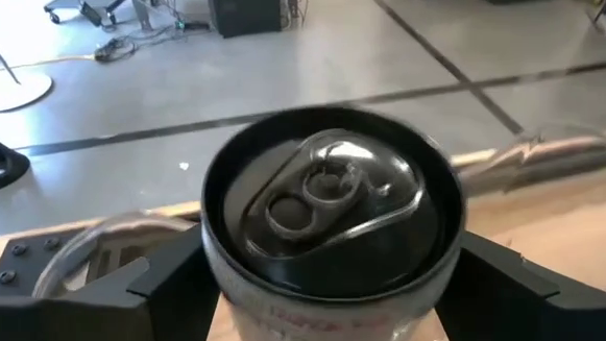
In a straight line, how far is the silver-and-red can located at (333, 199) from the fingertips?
I estimate 3.3 centimeters.

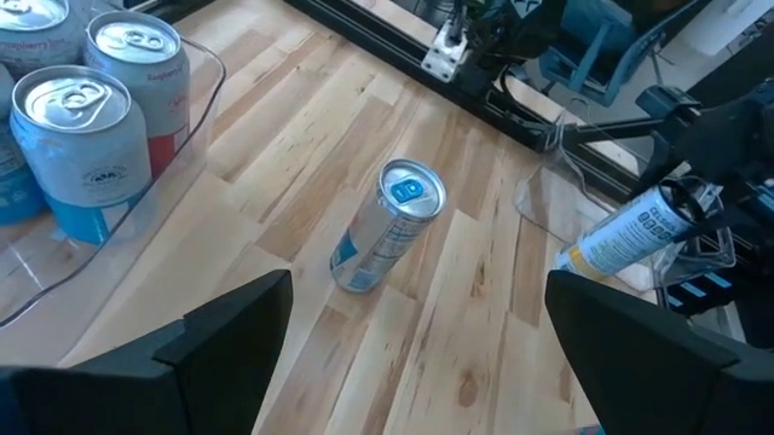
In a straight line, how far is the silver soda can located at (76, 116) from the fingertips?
I estimate 22.8 centimeters.

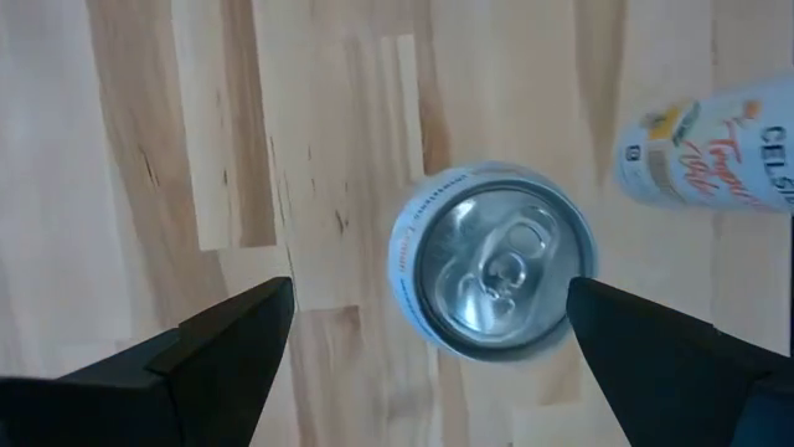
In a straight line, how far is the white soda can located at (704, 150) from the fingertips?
I estimate 14.4 centimeters.

